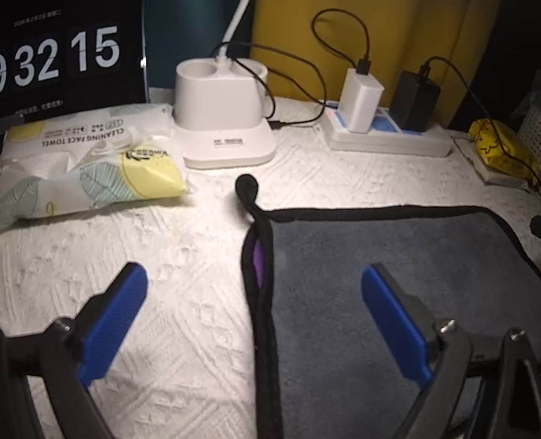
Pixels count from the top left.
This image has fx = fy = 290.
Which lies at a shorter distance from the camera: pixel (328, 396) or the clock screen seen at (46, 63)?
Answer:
pixel (328, 396)
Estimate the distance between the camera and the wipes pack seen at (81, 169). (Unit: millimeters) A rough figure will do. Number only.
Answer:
166
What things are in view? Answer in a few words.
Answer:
Clock screen, face towel pack, white lamp base, power strip, chargers, grey mat, yellow packet
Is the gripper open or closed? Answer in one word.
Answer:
Open
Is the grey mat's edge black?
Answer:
Yes, the grey mat has a black edge.
